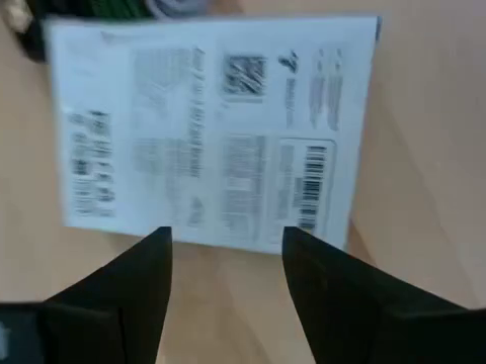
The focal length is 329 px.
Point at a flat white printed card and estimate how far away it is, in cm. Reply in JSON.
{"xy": [213, 137], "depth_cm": 11.8}
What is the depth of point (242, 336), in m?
0.150
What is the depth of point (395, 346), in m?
0.055
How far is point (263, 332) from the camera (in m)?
0.147
